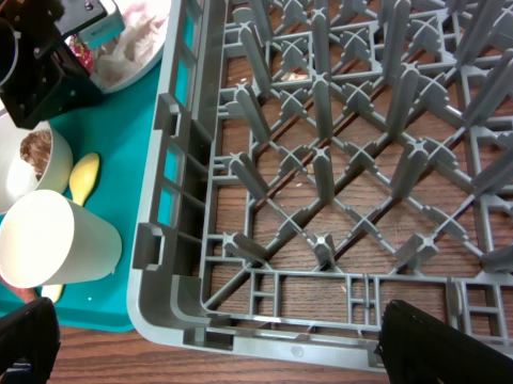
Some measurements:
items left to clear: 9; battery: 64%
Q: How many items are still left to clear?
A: There are 9 items left to clear.
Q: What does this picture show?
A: A gray plastic rack with upright pegs sits on a wood-grain surface next to a teal tray holding white containers and a yellow spoon, with black gripper parts at the edges.
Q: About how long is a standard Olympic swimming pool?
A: 50 meters
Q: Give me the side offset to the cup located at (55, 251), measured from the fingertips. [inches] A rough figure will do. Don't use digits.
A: left five inches
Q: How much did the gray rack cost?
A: The photo doesn't show a price, so I can't tell.
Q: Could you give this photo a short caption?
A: Gray dish rack beside a teal tray
